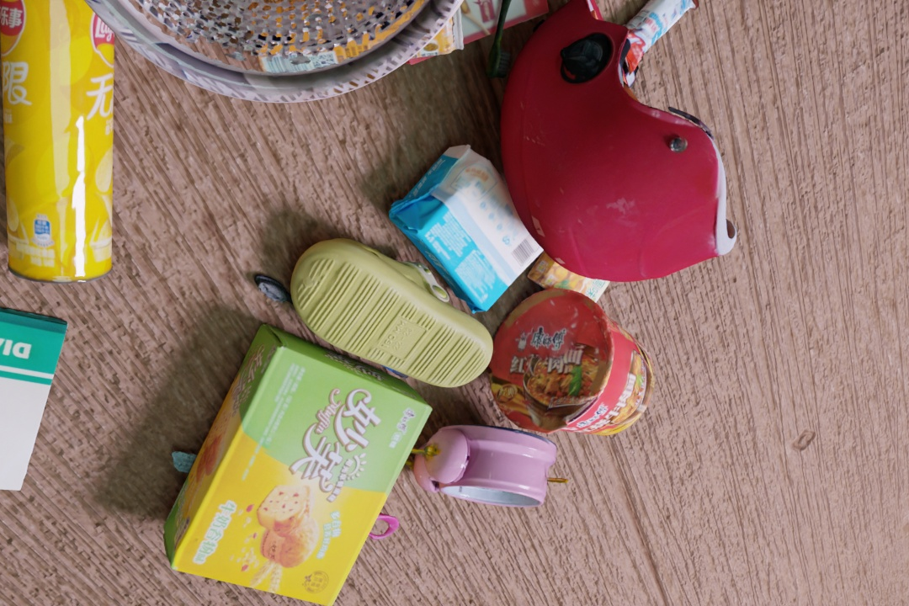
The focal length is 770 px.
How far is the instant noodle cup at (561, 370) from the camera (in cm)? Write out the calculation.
Edge pixels: (489, 368), (652, 368)
True size: about 15.9 cm
Apparent size = 652 - 489 = 163 px
Distance from the camera = focal length * true size / apparent size = 770 * 15.9 / 163 = 75.1 cm
